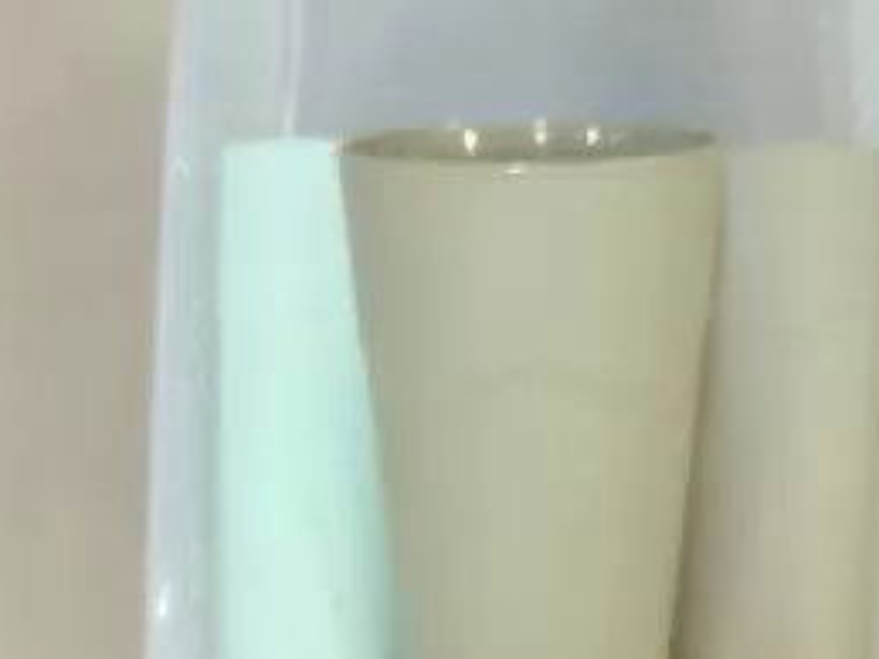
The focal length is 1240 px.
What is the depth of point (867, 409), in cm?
28.4
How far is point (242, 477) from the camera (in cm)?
32.1
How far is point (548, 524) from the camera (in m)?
0.259
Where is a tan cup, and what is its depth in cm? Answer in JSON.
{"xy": [531, 259], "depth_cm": 23.9}
